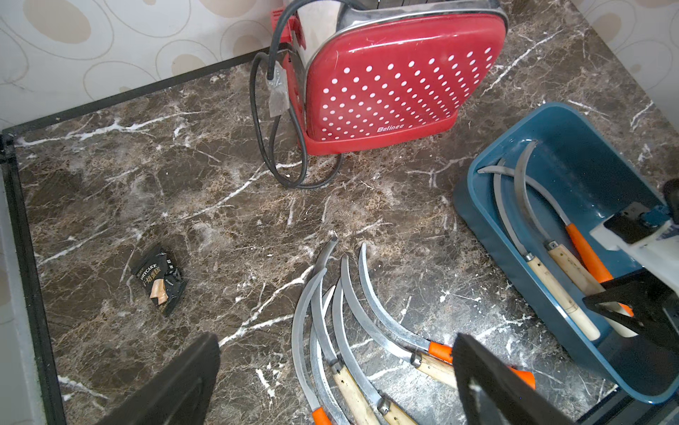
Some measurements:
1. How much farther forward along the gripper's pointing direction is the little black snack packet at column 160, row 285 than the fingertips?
approx. 17.7 centimetres
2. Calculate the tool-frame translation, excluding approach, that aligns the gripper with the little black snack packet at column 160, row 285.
23.4 centimetres left / 13.5 centimetres down
